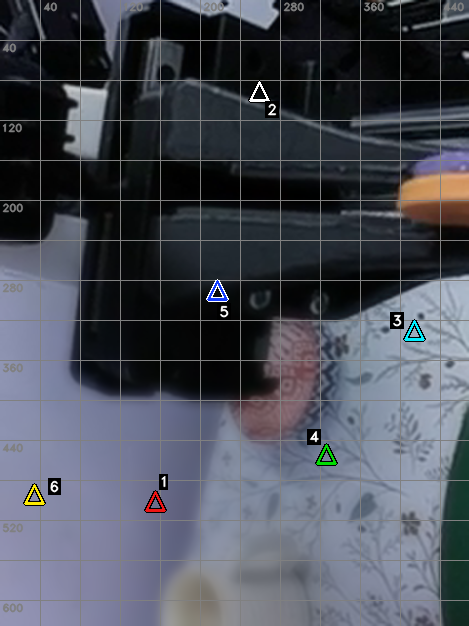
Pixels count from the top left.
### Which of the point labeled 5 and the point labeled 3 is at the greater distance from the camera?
The point labeled 3.

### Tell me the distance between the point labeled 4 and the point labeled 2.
About 18.2 inches.

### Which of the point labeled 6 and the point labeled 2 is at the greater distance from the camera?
The point labeled 6.

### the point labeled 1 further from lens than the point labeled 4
Yes.

